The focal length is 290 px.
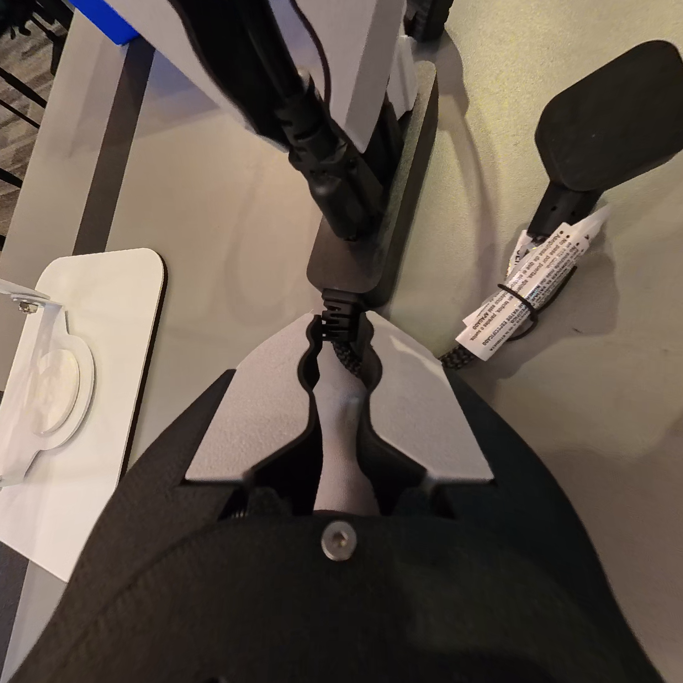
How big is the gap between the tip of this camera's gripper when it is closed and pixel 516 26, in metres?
0.178

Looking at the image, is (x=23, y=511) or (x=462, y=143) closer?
(x=462, y=143)

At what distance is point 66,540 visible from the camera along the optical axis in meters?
0.190

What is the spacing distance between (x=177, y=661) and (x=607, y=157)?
15.0cm

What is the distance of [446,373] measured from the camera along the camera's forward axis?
9.1 cm

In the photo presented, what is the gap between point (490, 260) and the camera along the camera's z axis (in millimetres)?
132

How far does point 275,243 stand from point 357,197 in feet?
0.272

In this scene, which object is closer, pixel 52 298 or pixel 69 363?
pixel 69 363

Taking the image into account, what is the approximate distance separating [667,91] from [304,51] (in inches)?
8.43

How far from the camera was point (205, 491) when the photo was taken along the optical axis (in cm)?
6.0

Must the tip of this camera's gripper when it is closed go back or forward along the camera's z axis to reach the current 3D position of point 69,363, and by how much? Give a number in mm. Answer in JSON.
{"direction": "forward", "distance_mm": 69}

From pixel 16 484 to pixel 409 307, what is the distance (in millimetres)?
318

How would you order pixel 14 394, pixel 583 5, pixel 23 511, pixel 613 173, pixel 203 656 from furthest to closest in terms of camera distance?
1. pixel 14 394
2. pixel 23 511
3. pixel 583 5
4. pixel 613 173
5. pixel 203 656

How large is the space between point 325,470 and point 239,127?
0.242 m

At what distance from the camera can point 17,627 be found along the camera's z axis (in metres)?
0.195

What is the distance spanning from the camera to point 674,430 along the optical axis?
0.100m

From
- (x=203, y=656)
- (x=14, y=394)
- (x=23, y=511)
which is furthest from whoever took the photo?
(x=14, y=394)

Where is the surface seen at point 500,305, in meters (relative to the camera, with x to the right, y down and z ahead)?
(0.061, -0.014, 0.109)

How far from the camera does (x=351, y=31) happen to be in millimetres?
57

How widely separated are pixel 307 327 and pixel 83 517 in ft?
0.691

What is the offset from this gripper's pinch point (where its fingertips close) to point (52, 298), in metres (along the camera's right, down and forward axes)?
(-0.252, -0.027, 0.107)

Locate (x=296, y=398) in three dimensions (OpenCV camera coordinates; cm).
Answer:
(-1.3, 1.6, 8.2)

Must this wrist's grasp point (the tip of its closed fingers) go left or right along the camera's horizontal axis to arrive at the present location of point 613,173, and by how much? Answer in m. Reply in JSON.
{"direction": "right", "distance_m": 0.083}

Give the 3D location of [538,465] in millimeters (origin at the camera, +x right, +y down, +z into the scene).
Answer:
(45, 28, 65)

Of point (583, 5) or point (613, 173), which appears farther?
point (583, 5)

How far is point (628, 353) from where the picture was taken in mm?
109

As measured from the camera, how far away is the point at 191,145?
0.747 feet
